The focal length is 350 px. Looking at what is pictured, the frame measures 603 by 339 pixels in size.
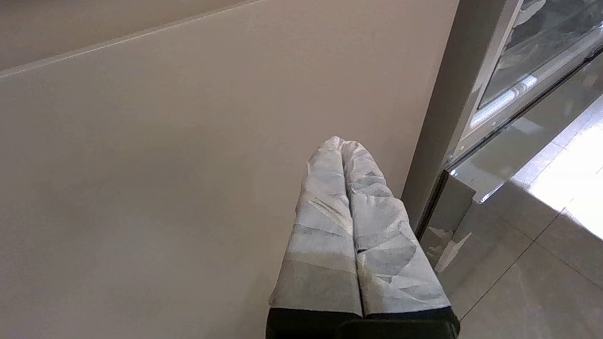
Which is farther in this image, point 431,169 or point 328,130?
point 431,169

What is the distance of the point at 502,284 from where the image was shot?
1.053 meters

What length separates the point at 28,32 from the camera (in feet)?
0.486

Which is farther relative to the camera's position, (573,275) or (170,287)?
(573,275)

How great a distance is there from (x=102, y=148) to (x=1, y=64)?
0.054m

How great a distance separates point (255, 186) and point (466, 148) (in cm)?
32.8

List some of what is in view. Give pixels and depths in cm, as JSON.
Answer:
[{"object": "beige cabinet panel", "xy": [156, 162], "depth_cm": 21.3}]

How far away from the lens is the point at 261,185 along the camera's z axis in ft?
0.928

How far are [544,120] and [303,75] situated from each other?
1.510 feet

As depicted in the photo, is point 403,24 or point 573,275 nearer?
point 403,24

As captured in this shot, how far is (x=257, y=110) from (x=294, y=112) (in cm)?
3.4

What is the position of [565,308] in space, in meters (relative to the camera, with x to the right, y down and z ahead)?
(0.790, 0.416, 1.005)

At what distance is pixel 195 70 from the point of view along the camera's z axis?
0.643 feet

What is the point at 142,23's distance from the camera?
0.171 meters

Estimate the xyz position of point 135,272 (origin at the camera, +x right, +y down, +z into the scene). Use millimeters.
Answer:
(-117, 73, 251)

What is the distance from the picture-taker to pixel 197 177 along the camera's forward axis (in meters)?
0.238

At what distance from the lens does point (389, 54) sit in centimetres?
29.9

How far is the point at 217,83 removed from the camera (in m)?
0.209
